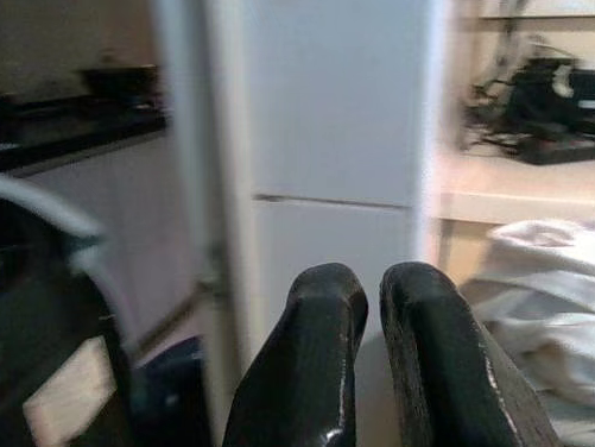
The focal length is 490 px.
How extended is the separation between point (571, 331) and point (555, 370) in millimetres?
23

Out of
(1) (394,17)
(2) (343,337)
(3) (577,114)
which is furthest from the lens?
(3) (577,114)

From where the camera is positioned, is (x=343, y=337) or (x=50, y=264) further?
(x=50, y=264)

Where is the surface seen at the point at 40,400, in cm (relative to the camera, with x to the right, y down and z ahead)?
(-15.8, 10.9, 30.4)

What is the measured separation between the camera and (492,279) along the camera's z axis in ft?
0.976

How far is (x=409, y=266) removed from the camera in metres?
0.088

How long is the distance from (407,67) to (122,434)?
13.43 inches

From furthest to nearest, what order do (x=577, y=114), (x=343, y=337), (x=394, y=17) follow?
(x=577, y=114)
(x=394, y=17)
(x=343, y=337)

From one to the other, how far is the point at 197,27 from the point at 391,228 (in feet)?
0.608

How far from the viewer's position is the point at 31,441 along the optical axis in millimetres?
300

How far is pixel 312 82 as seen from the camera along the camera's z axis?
0.315 meters

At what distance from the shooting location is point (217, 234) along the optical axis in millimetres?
374

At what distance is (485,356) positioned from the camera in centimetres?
6.2

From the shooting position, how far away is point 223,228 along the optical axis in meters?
0.371

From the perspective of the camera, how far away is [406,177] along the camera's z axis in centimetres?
32.1

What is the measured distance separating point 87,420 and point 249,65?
0.268 meters

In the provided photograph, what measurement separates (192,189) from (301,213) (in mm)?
83

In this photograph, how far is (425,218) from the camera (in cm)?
32.9

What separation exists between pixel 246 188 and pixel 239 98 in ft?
0.212

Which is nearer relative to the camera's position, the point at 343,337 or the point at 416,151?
the point at 343,337

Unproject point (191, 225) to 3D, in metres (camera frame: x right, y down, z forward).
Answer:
(-0.081, 0.002, 0.378)

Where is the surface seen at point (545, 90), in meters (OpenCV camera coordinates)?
(0.449, -0.240, 0.843)
